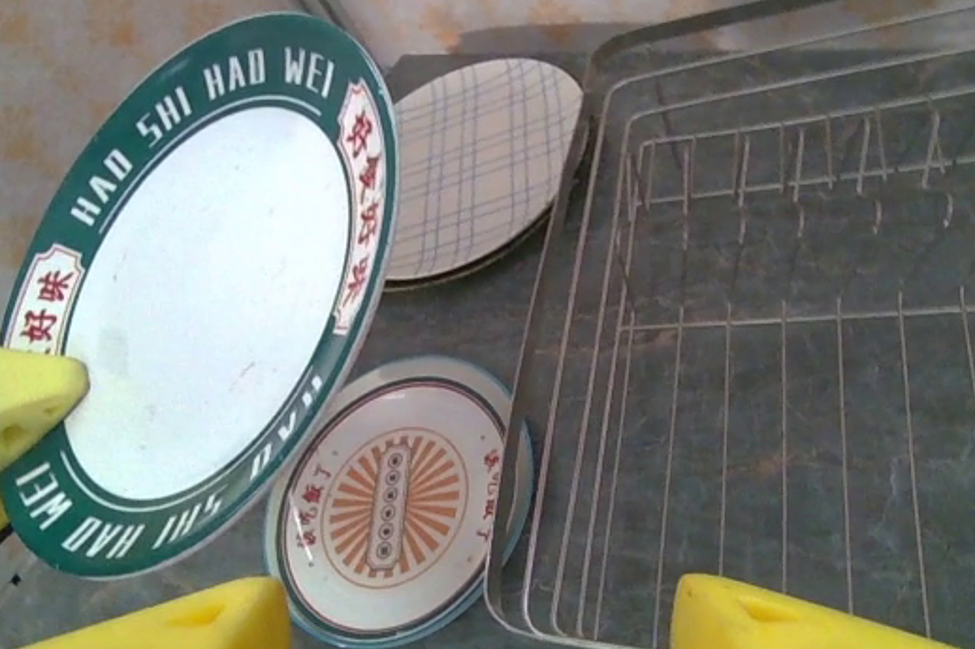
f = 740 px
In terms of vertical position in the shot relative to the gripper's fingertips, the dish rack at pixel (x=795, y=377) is further up.
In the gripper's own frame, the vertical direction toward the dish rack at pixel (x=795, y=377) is down.
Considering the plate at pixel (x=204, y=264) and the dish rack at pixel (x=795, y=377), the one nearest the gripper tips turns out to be the plate.
